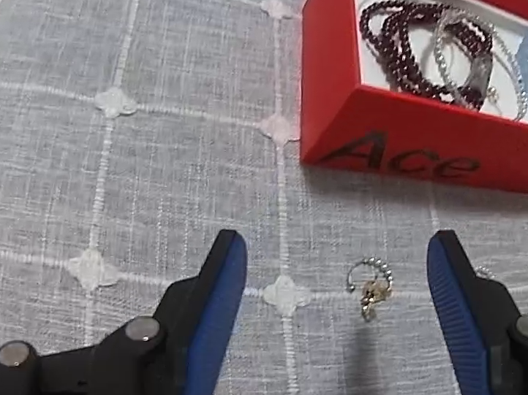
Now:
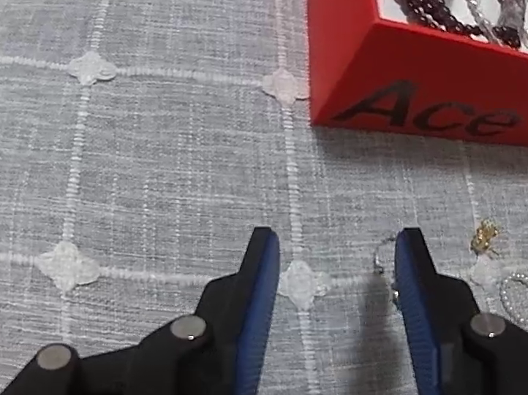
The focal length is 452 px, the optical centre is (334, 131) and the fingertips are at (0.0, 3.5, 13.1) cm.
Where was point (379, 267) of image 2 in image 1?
[352, 285]
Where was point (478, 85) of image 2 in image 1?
[442, 138]
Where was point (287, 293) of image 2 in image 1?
[273, 302]
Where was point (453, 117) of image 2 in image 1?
[422, 161]
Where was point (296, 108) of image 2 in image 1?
[288, 148]
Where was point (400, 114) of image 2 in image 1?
[376, 158]
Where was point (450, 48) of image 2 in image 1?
[418, 109]
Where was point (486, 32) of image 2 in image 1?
[453, 92]
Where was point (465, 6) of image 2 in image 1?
[436, 69]
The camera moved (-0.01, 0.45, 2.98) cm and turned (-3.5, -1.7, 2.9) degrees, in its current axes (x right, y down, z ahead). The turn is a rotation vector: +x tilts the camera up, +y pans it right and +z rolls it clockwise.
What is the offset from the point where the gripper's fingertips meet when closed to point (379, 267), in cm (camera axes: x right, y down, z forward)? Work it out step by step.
Same point in image 1: (352, 285)
Lens distortion: too large to triangulate
Depth by eye ≈ 14.5 cm
Right of the camera = (x − centre x) × depth / focal length = (379 − 334) × 14.5 / 452 = 1.4 cm
Down from the camera = (y − centre y) × depth / focal length = (267 − 131) × 14.5 / 452 = 4.4 cm
Offset = (right, down, depth) − fingertips = (1.4, 4.4, 14.5) − (0.0, 3.5, 13.1) = (1.4, 0.9, 1.4) cm
Is that point where the fingertips would close? maybe
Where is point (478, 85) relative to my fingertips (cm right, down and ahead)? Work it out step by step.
Same point in image 1: (442, 138)
Lens distortion: too large to triangulate
Depth by eye ≈ 14.2 cm
Right of the camera ≈ 4.7 cm
Down from the camera ≈ -1.5 cm
Offset = (right, down, depth) − fingertips = (4.7, -1.5, 14.2) − (0.0, 3.5, 13.1) = (4.7, -5.0, 1.1) cm
Is that point where the fingertips would close? no
